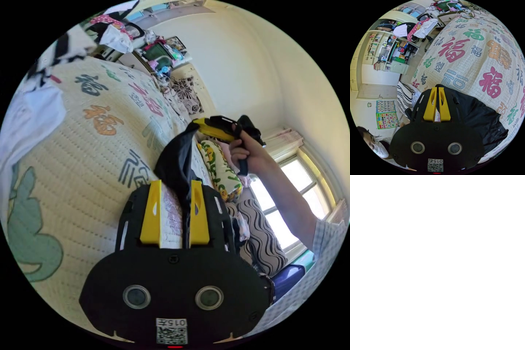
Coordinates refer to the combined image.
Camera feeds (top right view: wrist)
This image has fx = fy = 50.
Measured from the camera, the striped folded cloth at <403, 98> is 0.391 meters away.
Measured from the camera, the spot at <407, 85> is 0.445 meters away.
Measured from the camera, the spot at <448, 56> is 0.268 meters away.
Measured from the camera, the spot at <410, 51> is 1.412 meters away.
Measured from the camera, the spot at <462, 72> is 0.218 meters away.
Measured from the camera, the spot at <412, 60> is 1.643 meters away.
